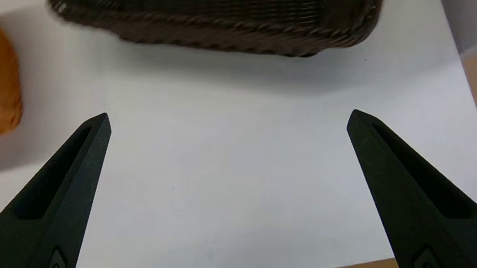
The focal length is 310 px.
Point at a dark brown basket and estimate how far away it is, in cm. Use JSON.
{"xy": [275, 6], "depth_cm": 37.7}
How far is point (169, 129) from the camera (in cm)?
37.7
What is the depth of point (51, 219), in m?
0.076
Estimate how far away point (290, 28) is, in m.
0.272
